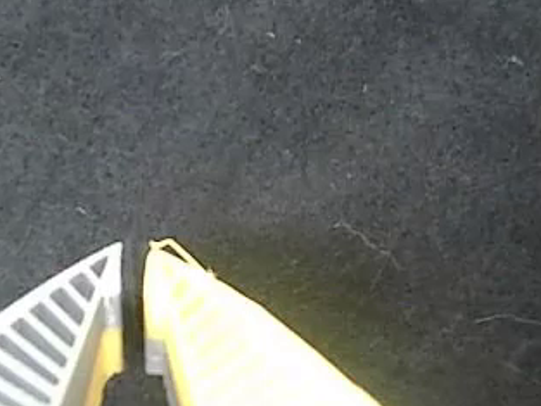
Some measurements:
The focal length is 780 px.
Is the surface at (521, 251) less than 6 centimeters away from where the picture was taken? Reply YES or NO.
NO

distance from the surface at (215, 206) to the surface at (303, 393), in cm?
approx 5 centimeters

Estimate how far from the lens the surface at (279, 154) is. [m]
Approximately 0.14 meters.

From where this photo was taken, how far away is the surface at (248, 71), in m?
Roughly 0.14 meters.

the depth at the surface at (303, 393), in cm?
Approximately 10 centimeters.

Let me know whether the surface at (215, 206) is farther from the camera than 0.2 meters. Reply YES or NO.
NO

